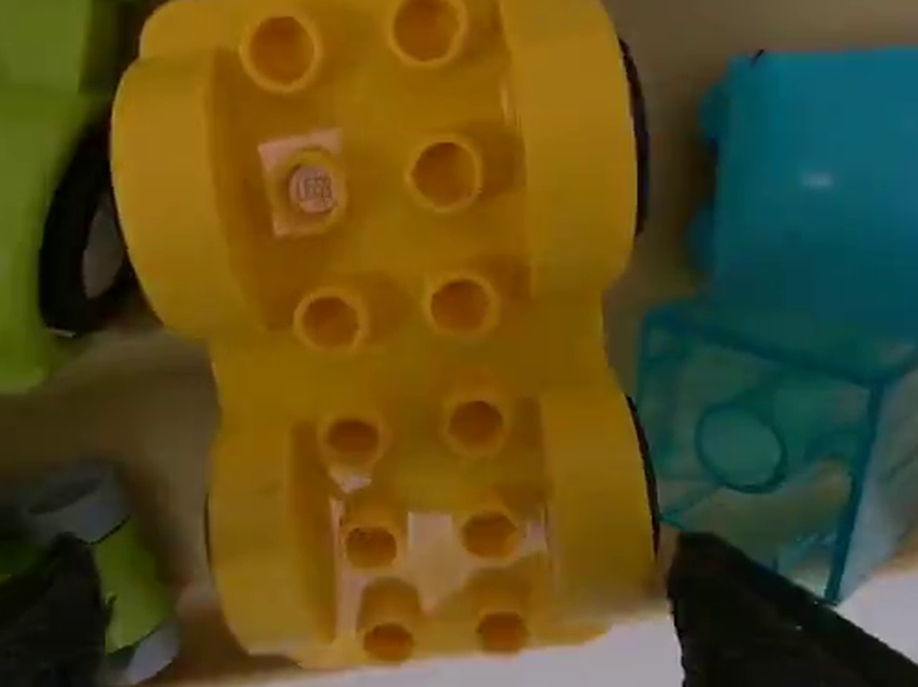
Input: distance gripper fingertips→the blue block at <791, 427>? No need to be exact.
Output: Roughly 6 cm
